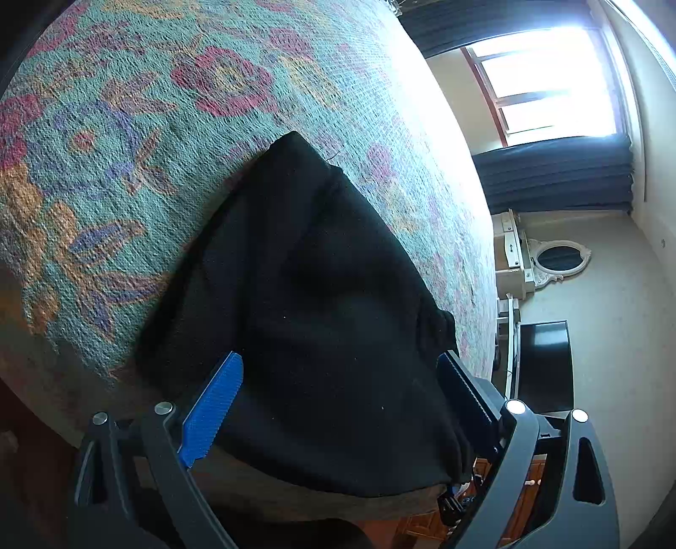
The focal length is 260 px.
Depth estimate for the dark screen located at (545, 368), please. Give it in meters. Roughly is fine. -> 1.4
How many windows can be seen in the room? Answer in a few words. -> One window.
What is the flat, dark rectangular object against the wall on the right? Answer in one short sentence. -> It is a television with a dark screen.
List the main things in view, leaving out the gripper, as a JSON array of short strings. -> ["folded black cloth", "floral bedspread", "window", "dark curtains", "oval mirror", "white furniture", "television"]
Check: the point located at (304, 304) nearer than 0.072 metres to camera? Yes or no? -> No.
